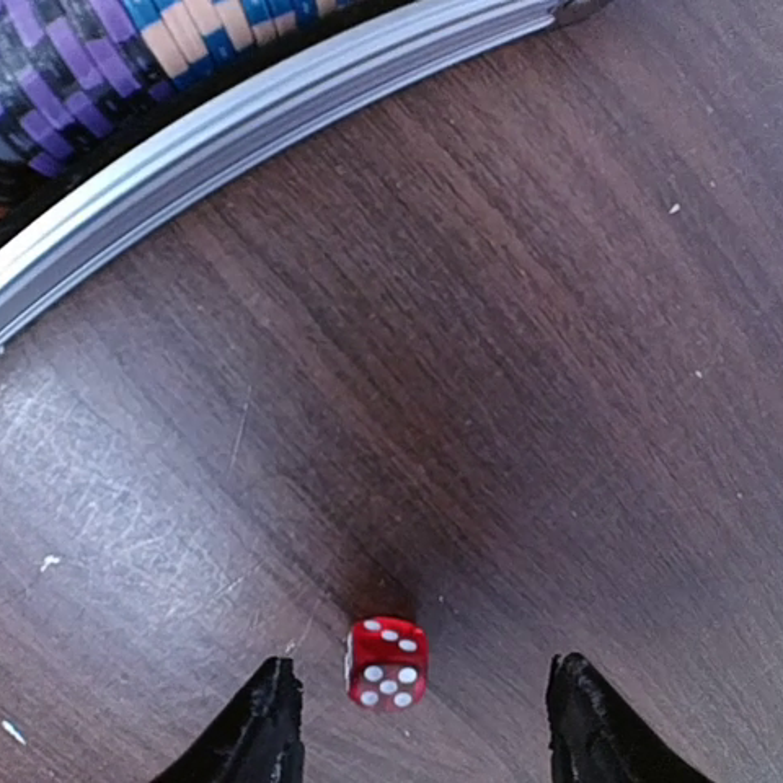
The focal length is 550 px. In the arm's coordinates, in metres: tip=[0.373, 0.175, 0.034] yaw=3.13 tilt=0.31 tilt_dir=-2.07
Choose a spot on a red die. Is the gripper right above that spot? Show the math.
Red die: at (385, 664)
Spot straight below the gripper: (417, 646)
Gap right in the picture ≈ -0.007 m
Gap up in the picture ≈ -0.002 m
Picture right, in the arm's axes = (cos(yaw), sin(yaw)) = (cos(3.13), sin(3.13)) = (-1.000, 0.012)
Picture up, in the arm's axes = (-sin(yaw), cos(yaw)) = (-0.012, -1.000)
Move = gap right × picture right + gap up × picture up = -0.007 × (-1.000, 0.012) + (-0.002) × (-0.012, -1.000) = (0.007, 0.002) m
Goal = tip + move = (0.373, 0.175) + (0.007, 0.002) = (0.380, 0.177) m
Length of the move = √(0.007² + 0.002²) = 0.007 m
Lined up (within 0.02 m)? 0.007 < 0.02, so yes
